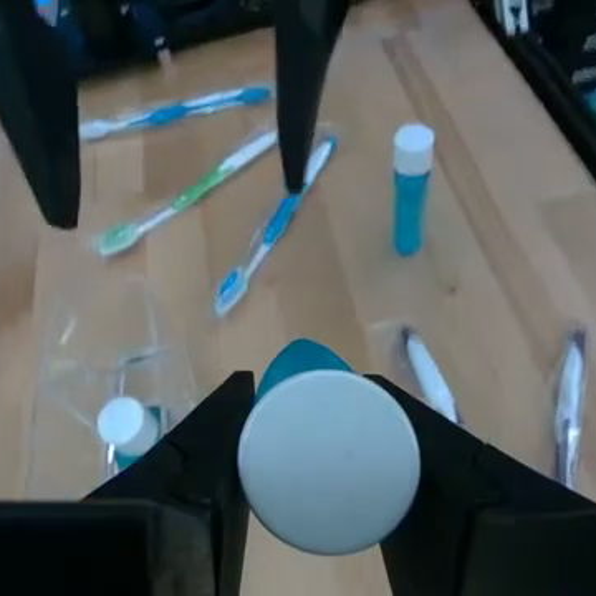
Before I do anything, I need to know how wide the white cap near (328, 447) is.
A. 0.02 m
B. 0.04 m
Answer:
A.
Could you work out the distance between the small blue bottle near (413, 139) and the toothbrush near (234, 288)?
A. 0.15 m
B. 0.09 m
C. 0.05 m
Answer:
A.
